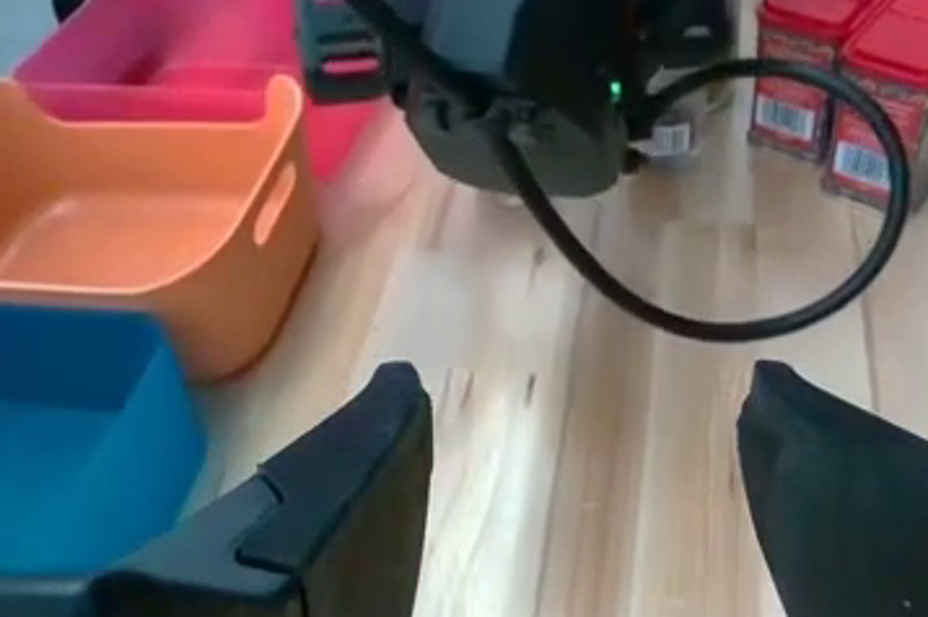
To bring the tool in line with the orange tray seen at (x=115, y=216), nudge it left.
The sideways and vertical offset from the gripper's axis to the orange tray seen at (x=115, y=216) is 9.1 inches left and 3.2 inches down.
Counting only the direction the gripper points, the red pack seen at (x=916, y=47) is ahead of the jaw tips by 10.7 inches.
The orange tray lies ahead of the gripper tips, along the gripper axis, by 14.0 inches.
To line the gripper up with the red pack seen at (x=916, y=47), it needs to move 6.5 inches right.
